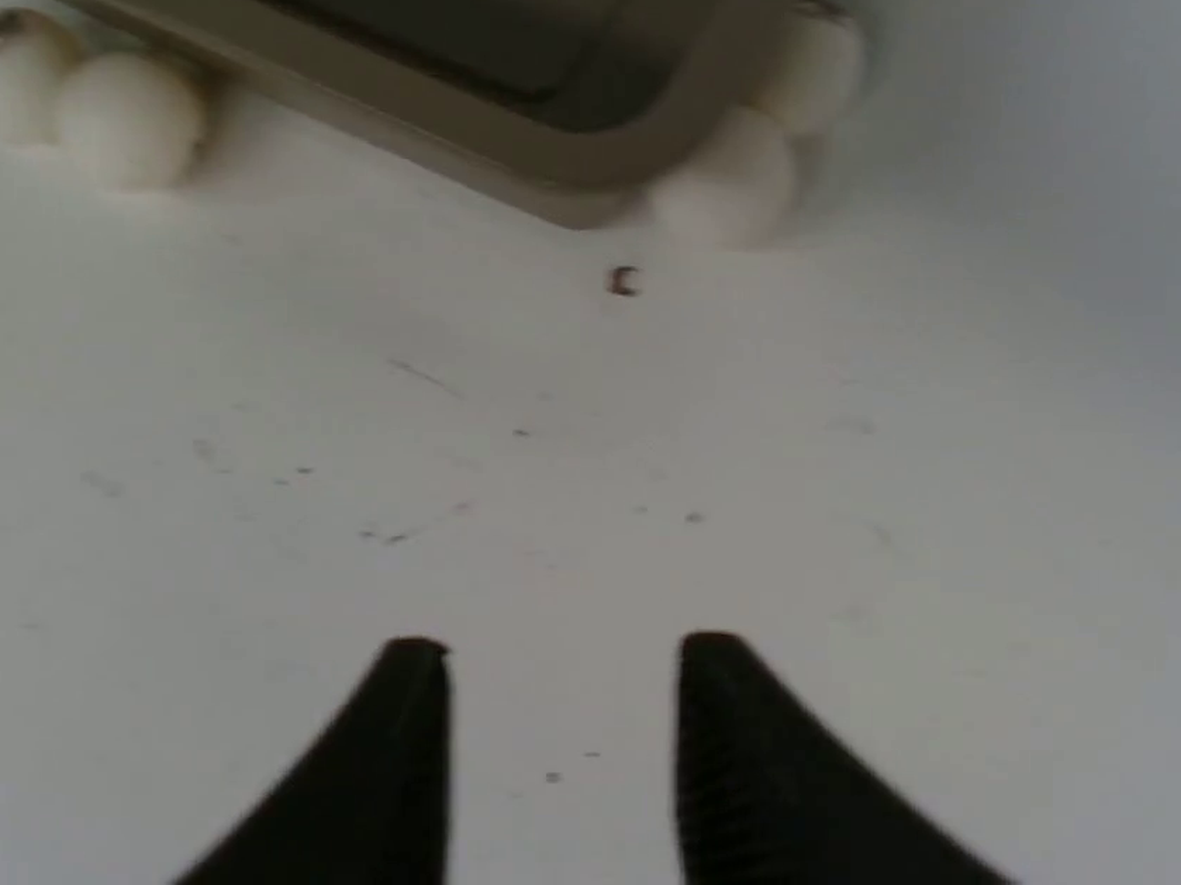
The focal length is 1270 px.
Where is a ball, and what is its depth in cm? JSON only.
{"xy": [130, 99], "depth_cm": 36.8}
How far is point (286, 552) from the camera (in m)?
0.349
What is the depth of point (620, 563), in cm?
34.3
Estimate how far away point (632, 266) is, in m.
0.373
